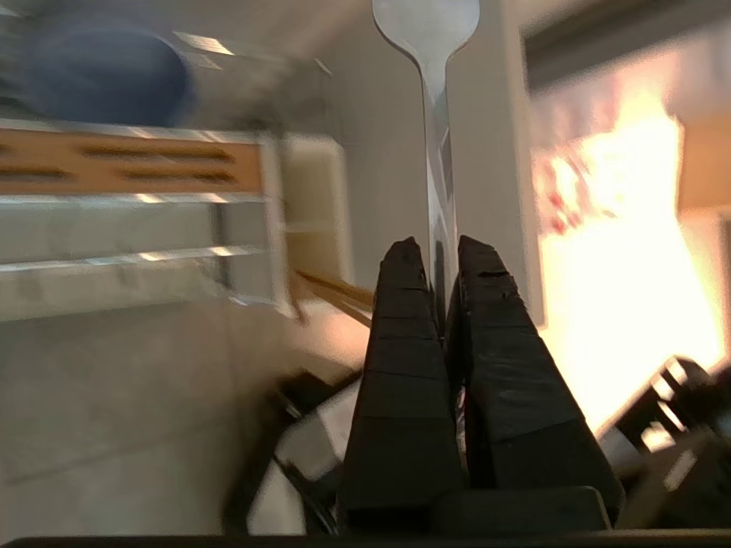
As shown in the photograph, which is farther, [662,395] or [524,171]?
[662,395]

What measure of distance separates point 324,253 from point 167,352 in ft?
1.618

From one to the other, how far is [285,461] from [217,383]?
203 mm

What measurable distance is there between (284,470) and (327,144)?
1.824 ft

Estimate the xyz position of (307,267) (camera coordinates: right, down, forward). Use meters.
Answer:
(-0.058, -0.006, 0.505)

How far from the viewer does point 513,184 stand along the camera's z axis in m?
0.351

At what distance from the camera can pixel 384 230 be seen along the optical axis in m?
0.489

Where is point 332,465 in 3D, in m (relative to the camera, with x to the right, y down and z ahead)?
(-0.056, 0.330, 0.850)

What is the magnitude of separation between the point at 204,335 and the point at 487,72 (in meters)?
0.704

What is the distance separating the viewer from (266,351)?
0.963 m

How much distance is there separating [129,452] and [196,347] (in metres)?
0.198

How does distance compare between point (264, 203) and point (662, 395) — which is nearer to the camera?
point (264, 203)

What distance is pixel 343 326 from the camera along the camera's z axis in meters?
1.062

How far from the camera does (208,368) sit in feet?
2.963

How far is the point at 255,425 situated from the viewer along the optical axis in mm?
960

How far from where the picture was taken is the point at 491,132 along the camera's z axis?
361mm

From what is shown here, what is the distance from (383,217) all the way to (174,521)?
2.392ft

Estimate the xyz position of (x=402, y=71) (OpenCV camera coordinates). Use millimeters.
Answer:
(35, -189, 460)

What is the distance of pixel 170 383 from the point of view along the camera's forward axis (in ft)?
2.847

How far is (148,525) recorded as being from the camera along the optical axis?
0.860 meters
